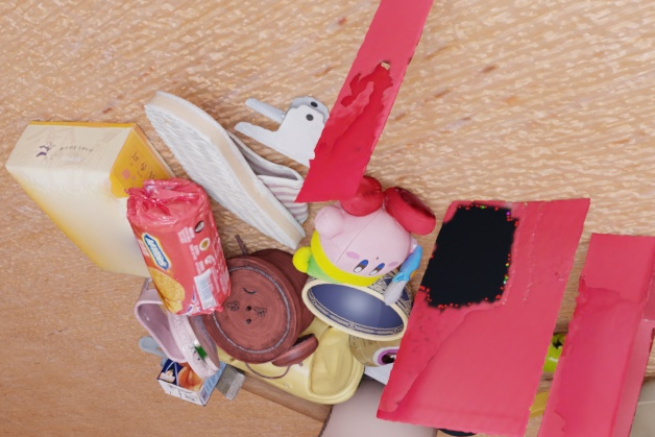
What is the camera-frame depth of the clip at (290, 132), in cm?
80.1
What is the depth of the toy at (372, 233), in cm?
85.1
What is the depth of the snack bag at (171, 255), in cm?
92.7
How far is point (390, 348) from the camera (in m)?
0.987
